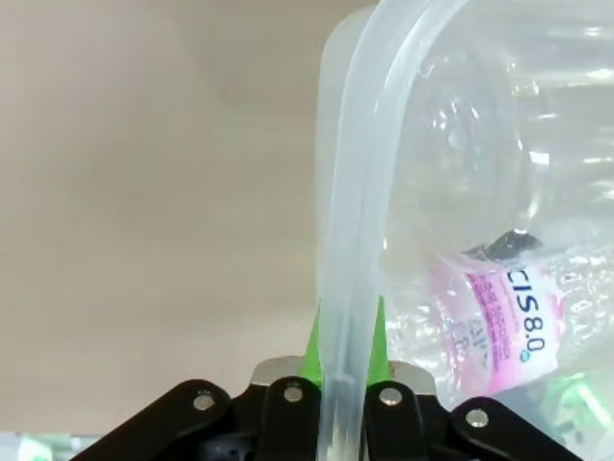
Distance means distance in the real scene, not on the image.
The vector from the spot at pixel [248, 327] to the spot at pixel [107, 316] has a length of 3.7 in.
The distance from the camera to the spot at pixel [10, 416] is 14.5 in.
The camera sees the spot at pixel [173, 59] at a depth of 11.6 in.
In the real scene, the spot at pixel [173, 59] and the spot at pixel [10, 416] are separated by 11.4 in, point to point.
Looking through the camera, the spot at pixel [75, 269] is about 13.1 in away.
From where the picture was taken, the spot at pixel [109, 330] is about 14.0 in away.
